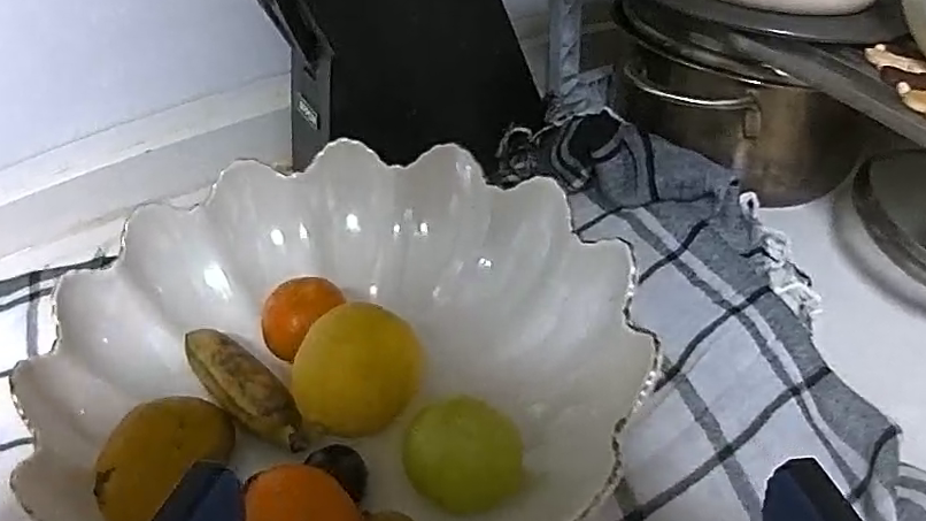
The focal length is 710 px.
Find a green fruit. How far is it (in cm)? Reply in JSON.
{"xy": [464, 450], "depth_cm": 26.8}
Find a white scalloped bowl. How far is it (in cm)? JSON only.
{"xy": [515, 309], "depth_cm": 35.9}
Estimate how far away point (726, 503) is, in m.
0.290
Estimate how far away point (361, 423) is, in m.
0.293
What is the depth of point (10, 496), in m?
0.288
